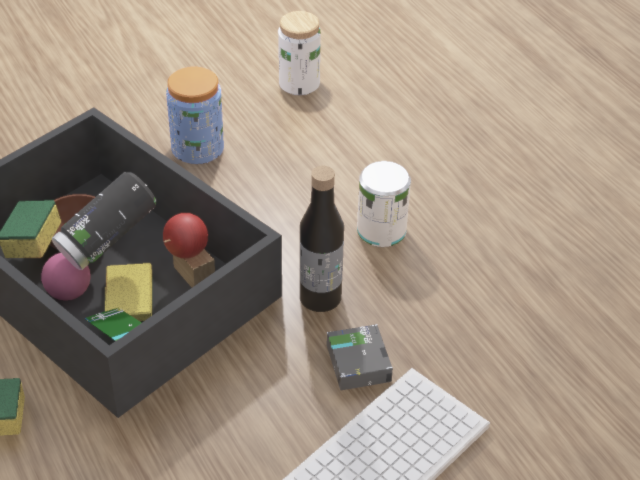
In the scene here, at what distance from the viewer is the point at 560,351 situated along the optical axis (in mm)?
1618

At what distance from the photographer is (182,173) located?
1689 millimetres

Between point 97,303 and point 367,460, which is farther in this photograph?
point 97,303

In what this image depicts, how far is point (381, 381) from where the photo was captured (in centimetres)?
156.9

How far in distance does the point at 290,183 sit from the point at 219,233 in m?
0.208

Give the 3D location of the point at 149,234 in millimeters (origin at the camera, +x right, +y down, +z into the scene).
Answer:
(-254, -8, 1766)

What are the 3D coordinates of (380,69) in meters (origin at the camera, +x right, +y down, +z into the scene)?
(0.106, -0.298, 2.077)

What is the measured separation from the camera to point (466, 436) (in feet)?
4.908

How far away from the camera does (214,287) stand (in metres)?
1.541

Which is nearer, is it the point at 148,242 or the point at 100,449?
the point at 100,449

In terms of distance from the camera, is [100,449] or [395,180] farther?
[395,180]

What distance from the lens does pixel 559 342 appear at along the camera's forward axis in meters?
1.629

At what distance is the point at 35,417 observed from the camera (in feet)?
5.003

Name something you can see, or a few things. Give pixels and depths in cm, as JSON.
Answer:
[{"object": "box", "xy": [359, 357], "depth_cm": 156.7}, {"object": "jar", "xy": [104, 220], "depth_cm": 159.1}]

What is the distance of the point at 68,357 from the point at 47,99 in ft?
2.030

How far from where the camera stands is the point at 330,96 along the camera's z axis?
6.626 feet

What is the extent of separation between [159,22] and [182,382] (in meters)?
0.848

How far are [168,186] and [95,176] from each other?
0.184 metres
